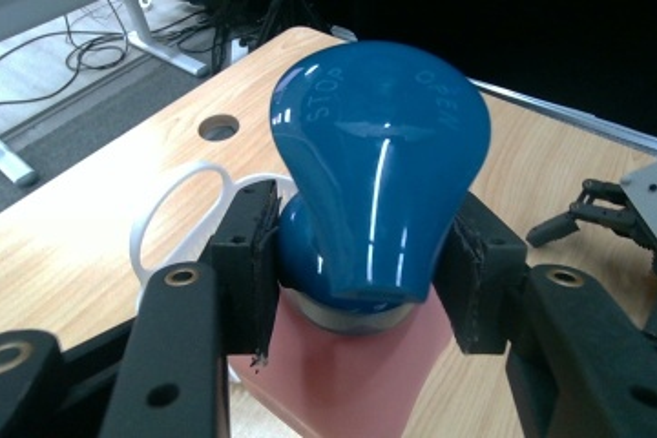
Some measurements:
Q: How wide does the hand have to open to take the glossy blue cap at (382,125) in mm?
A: 37 mm
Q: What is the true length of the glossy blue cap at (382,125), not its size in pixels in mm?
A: 54 mm
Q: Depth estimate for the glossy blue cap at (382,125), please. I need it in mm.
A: 74 mm
